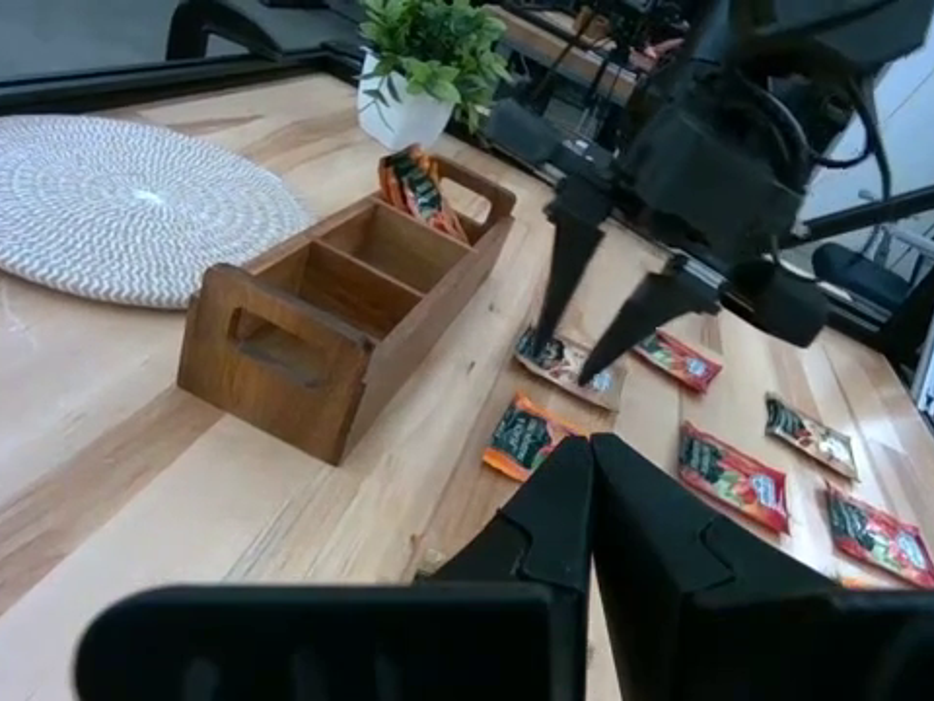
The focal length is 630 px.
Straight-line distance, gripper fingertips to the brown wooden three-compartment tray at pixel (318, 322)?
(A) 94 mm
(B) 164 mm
B
